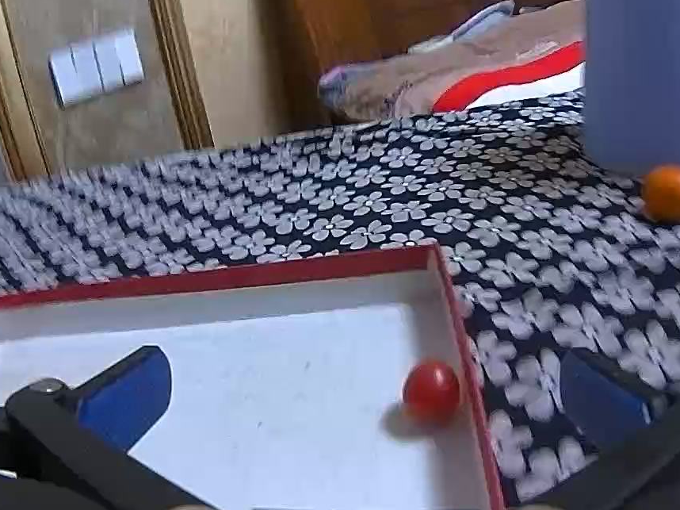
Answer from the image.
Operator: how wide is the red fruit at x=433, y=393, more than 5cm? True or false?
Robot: false
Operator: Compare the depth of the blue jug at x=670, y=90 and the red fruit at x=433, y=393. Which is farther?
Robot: the blue jug
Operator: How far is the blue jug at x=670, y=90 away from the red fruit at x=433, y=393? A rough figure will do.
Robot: 32cm
